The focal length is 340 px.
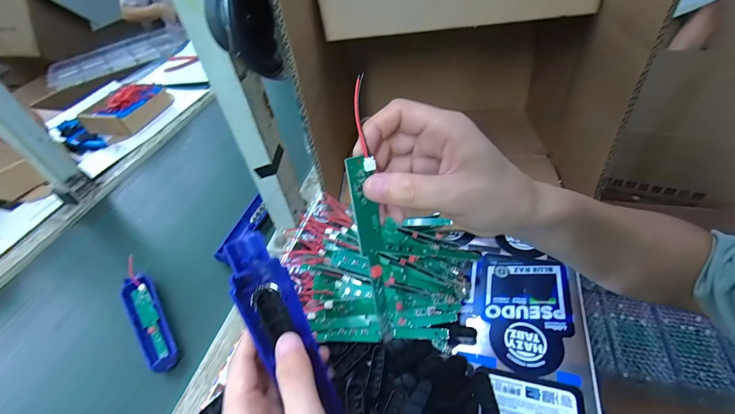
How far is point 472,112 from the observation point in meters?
0.69

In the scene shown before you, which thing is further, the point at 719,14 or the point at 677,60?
the point at 677,60

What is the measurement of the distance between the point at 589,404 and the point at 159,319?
1.632 ft

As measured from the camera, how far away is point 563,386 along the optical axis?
1.048 feet

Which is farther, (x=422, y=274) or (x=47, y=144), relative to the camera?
(x=47, y=144)

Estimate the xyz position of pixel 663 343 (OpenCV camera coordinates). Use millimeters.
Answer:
(629, 291, 713)

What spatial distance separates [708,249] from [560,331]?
5.82 inches

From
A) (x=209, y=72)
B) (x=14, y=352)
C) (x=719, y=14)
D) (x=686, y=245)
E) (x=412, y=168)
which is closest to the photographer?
(x=412, y=168)

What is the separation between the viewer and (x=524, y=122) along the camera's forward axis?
2.250ft

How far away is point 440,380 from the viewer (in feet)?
1.07

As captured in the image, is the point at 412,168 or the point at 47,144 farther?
the point at 47,144

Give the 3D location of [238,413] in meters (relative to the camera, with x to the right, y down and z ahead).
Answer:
(-0.076, 0.122, 0.198)

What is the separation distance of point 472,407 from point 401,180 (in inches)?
9.23

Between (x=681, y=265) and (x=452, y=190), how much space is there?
0.24 m

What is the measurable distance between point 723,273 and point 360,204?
0.995 feet

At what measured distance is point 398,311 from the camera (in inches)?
14.46

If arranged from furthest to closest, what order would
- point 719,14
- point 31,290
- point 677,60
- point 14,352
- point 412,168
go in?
point 677,60
point 719,14
point 31,290
point 14,352
point 412,168

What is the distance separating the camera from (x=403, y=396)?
0.31 meters

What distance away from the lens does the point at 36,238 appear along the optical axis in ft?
1.94

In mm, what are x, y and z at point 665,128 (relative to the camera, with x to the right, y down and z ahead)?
(711, -187, 802)

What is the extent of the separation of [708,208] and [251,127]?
3.543ft

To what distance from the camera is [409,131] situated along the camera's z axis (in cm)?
23.1

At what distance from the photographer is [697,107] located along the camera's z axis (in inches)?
30.51
